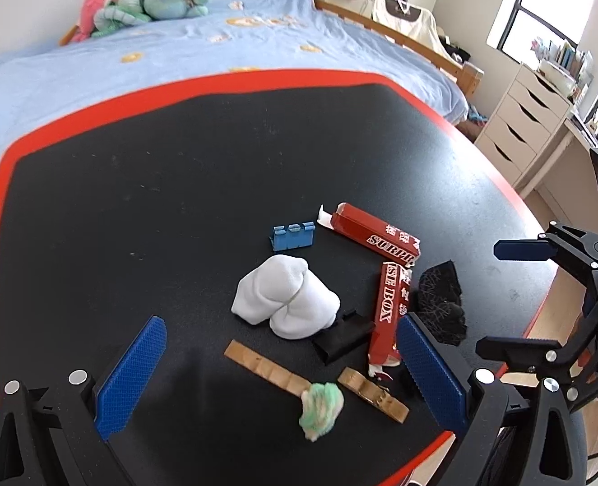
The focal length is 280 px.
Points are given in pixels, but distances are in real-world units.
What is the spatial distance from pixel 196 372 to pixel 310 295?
87 mm

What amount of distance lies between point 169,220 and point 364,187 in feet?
0.619

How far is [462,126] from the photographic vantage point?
55.94 inches

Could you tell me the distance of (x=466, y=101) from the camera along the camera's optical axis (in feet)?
2.390

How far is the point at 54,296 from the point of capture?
0.495 feet

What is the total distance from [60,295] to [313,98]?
0.390 m

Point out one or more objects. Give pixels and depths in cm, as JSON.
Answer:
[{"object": "small black box", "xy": [343, 337], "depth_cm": 17.3}, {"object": "blue cover", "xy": [187, 53], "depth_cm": 56.1}, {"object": "tan buckle strap", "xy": [375, 393], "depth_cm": 16.0}, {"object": "blue clip", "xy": [294, 235], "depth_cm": 20.8}, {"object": "white sock ball", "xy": [287, 296], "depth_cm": 15.5}, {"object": "wooden strip", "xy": [264, 366], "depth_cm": 16.2}]

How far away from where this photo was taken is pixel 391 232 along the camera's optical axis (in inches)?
9.02

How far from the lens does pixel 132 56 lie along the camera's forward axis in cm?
53.4

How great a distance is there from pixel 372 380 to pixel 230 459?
0.351 ft

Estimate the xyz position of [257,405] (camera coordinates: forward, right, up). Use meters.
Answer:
(0.150, -0.024, -0.101)

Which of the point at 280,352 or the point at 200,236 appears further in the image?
the point at 200,236

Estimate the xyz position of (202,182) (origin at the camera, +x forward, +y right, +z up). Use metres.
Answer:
(0.239, -0.087, 0.055)

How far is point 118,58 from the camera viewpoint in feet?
1.716

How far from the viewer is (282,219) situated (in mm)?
232

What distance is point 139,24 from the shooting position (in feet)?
2.349

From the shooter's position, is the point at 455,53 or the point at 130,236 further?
the point at 455,53

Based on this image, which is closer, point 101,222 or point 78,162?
point 101,222
